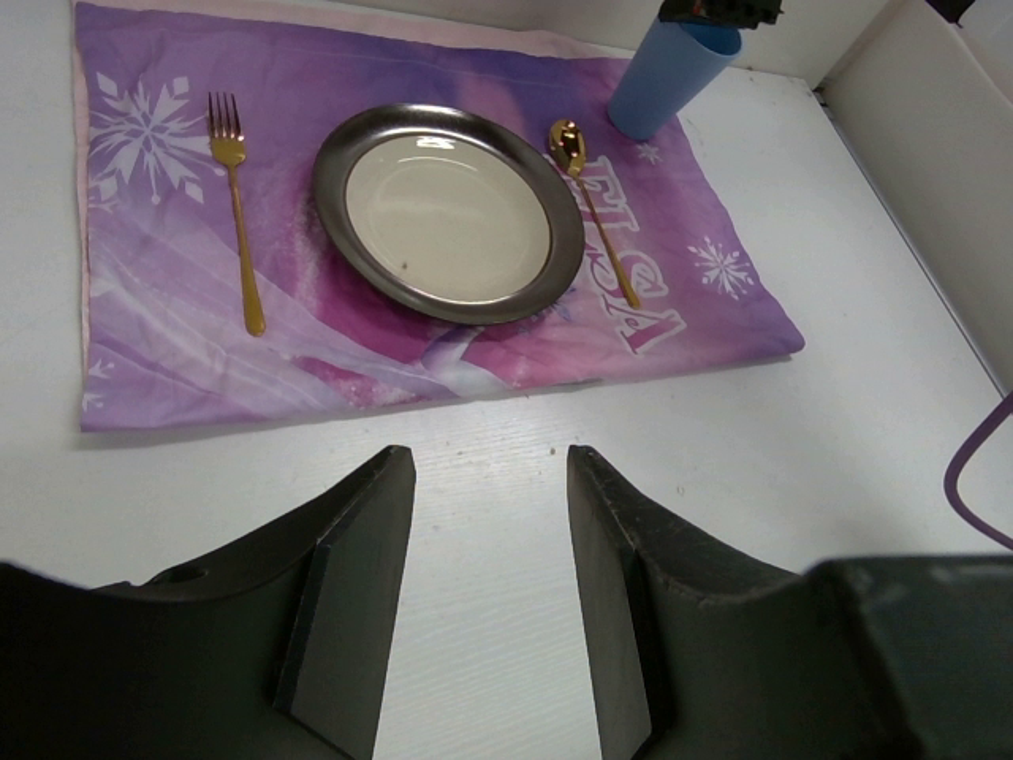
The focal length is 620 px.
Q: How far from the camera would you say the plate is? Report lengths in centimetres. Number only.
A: 51.3
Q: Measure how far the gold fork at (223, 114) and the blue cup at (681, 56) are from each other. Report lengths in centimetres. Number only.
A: 40.1
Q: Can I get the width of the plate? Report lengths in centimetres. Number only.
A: 22.2
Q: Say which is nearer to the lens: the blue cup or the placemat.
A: placemat
